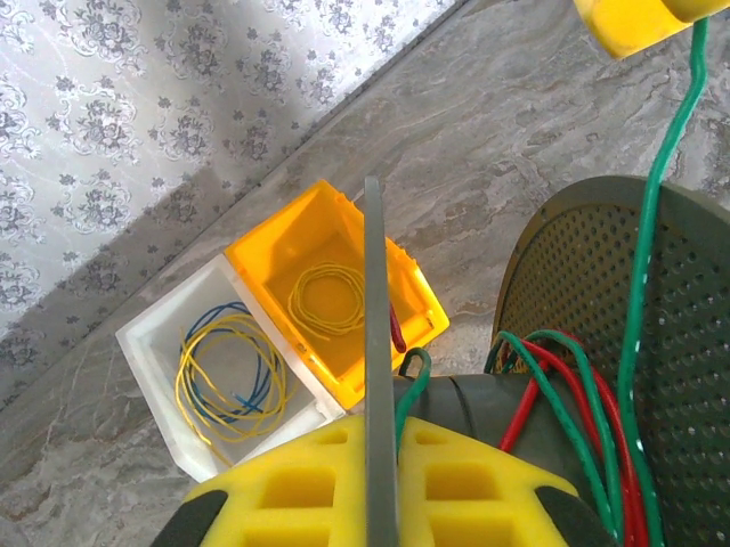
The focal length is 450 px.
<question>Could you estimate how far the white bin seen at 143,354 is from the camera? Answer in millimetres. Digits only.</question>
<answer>398</answer>
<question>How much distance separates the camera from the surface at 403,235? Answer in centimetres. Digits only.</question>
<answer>48.5</answer>
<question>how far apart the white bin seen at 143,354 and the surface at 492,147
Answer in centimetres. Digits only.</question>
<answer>42.4</answer>
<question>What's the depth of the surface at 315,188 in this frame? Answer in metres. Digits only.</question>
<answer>0.436</answer>
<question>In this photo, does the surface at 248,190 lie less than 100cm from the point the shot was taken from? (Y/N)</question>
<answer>Y</answer>
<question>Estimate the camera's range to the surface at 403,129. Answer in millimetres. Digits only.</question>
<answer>555</answer>
